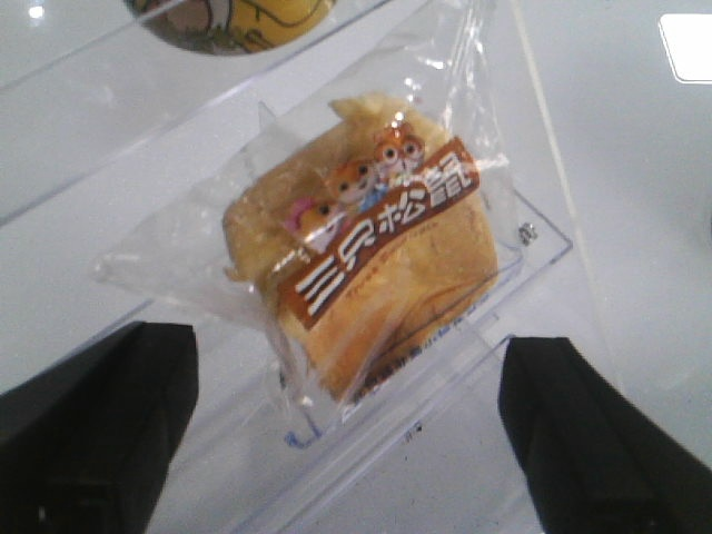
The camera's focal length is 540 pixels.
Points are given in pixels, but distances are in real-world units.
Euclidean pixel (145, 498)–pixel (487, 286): 5 in.
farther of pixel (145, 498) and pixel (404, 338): Pixel (404, 338).
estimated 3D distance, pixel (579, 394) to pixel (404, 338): 4 in.
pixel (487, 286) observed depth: 8 in.
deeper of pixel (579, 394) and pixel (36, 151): Pixel (36, 151).
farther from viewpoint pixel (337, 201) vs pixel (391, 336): Pixel (391, 336).
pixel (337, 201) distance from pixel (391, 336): 2 in.
